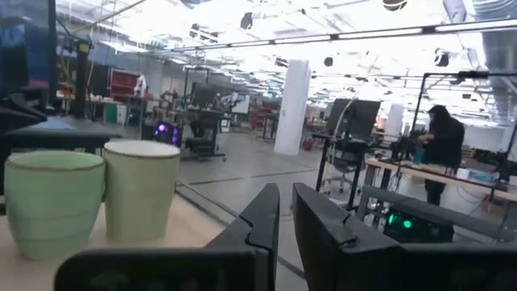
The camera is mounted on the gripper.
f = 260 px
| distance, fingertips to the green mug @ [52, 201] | 26.1 centimeters |
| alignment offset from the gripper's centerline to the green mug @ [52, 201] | left: 21.3 centimeters, down: 8.4 centimeters |
